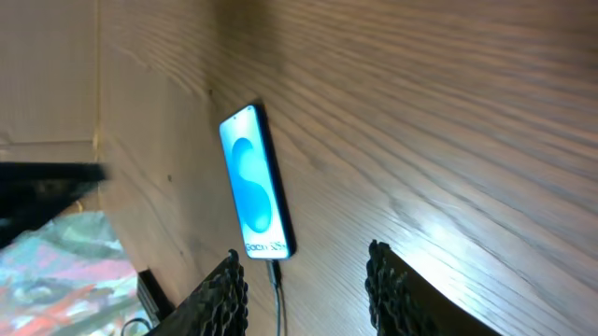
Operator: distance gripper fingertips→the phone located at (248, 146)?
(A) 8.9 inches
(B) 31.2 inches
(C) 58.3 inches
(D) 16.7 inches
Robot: A
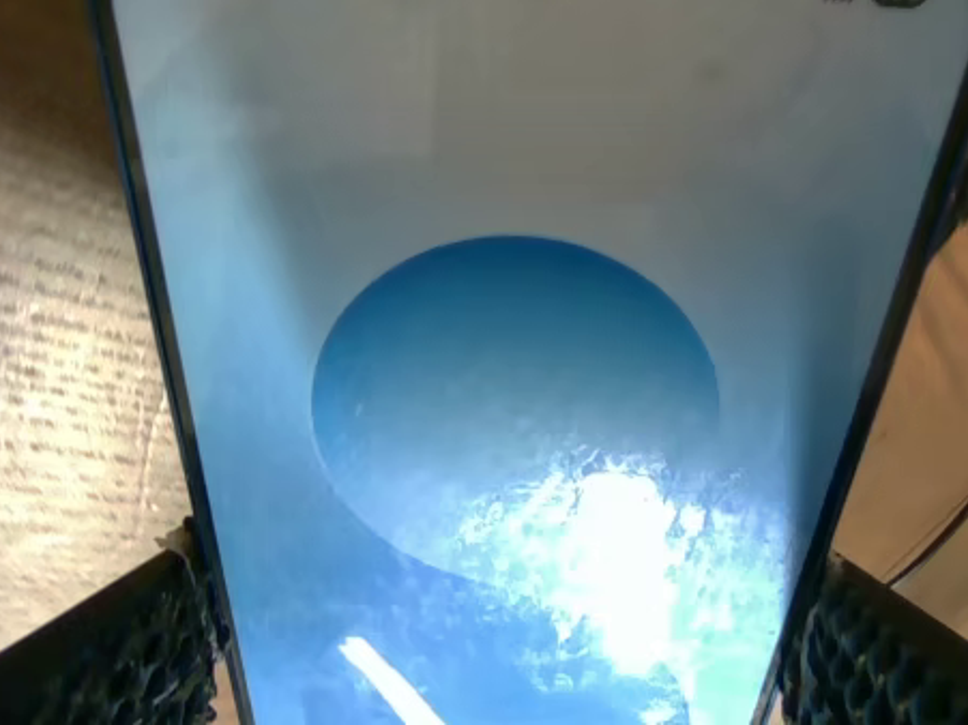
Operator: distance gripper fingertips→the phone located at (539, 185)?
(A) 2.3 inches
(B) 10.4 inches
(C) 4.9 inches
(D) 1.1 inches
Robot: A
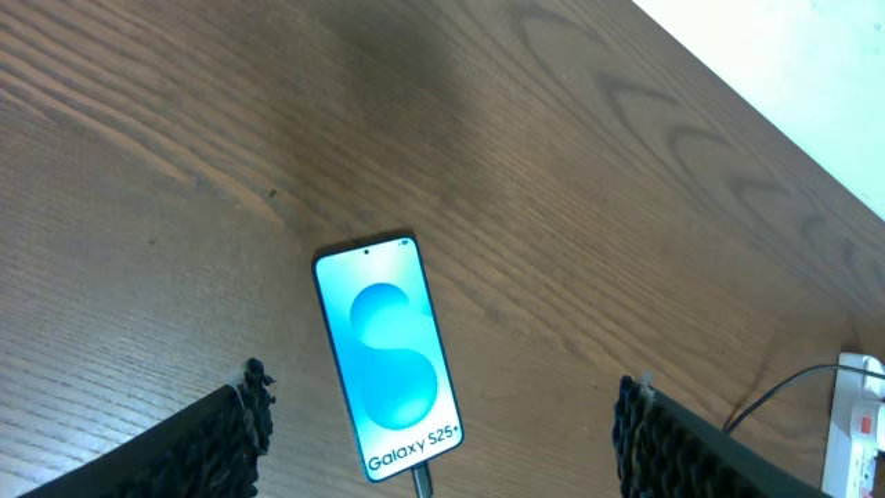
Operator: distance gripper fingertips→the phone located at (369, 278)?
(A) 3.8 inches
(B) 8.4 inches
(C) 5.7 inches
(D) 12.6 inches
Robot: B
